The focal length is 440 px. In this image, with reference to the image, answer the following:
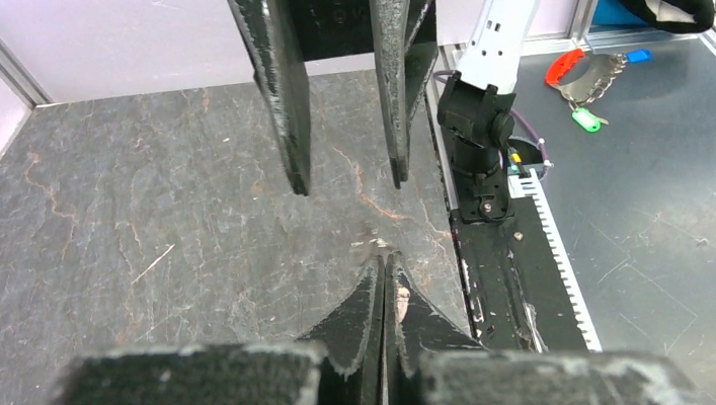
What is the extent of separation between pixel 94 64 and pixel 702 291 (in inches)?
39.36

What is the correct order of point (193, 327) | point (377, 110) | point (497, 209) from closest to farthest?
point (193, 327) < point (497, 209) < point (377, 110)

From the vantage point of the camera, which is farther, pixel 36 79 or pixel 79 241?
pixel 36 79

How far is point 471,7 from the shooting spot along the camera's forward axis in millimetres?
761

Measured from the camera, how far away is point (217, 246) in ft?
1.94

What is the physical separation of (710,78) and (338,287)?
0.69m

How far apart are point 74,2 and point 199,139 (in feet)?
0.97

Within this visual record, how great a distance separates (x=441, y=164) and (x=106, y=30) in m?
0.61

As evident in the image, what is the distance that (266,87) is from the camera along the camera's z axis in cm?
13.5

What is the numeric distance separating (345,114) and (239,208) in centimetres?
23.3

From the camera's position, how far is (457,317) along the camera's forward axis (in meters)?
0.48

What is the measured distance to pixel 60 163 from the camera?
731mm

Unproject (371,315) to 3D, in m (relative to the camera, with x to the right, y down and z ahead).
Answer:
(0.003, 0.025, 0.095)

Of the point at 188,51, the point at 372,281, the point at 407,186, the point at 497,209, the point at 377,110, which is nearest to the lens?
the point at 372,281

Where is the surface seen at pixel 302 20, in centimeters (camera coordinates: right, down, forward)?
(-2.2, -7.4, 18.1)

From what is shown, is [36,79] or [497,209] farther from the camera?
[36,79]

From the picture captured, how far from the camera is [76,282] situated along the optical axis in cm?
58.1

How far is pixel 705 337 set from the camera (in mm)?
431

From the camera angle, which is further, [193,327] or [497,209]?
[497,209]

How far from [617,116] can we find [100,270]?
2.515ft

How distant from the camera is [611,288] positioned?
0.48 metres

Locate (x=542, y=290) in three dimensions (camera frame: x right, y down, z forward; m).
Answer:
(0.213, 0.101, 0.489)

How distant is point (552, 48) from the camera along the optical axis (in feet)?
2.54
